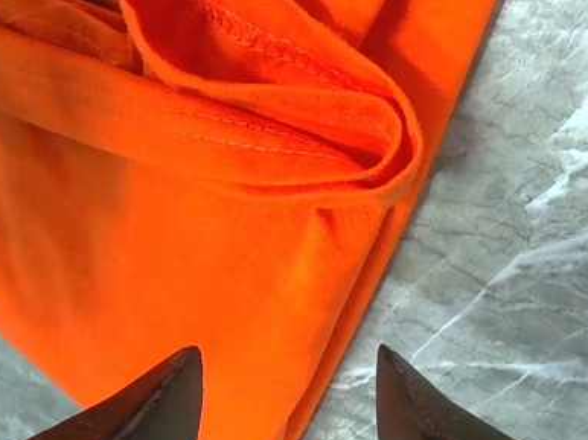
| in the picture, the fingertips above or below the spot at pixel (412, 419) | above |
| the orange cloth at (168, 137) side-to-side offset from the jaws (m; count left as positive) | +0.035 |
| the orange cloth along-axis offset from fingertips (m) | 0.061 |
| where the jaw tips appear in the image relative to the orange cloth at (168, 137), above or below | below |
